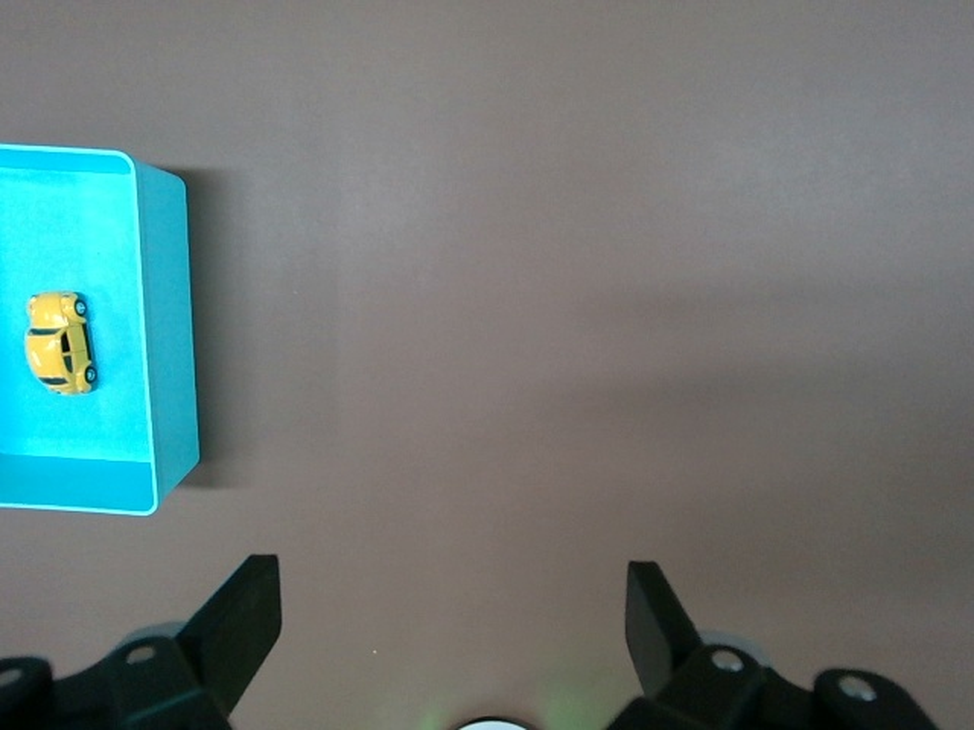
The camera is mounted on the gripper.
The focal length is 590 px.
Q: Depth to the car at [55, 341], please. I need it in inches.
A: 22.6 in
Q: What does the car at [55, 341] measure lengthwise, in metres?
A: 0.102 m
